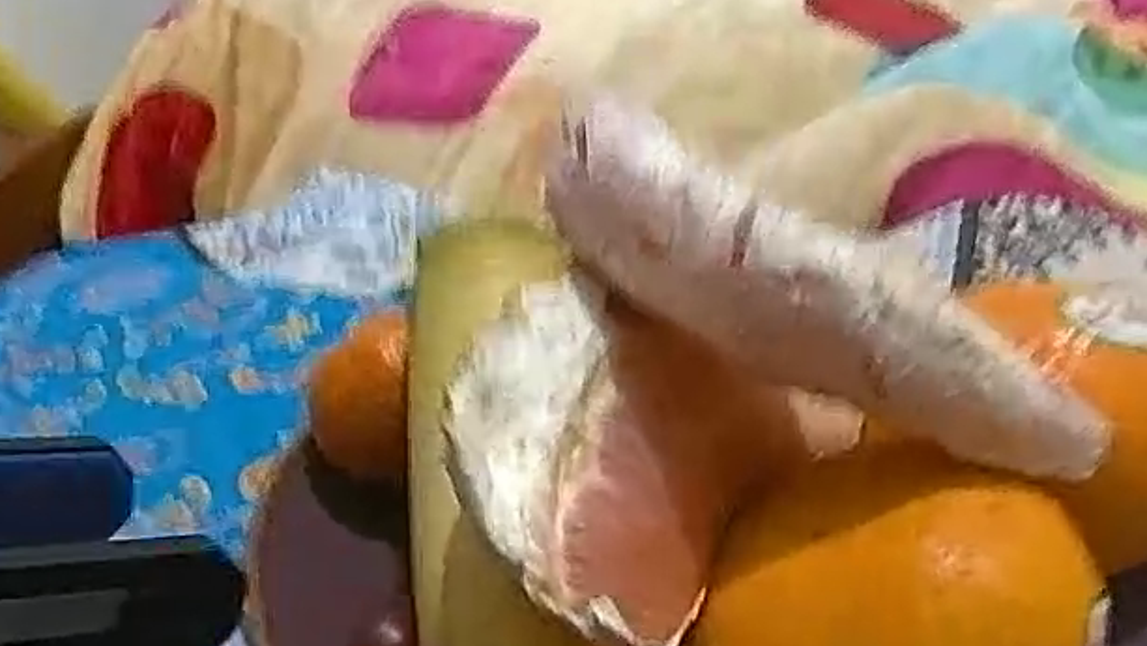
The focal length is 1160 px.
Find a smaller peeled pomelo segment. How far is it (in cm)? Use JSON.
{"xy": [609, 439], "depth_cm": 15.9}
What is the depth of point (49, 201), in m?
0.65
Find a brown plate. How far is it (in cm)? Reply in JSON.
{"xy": [328, 547], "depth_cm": 22.0}
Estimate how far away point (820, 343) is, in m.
0.15
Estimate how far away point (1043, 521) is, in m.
0.16
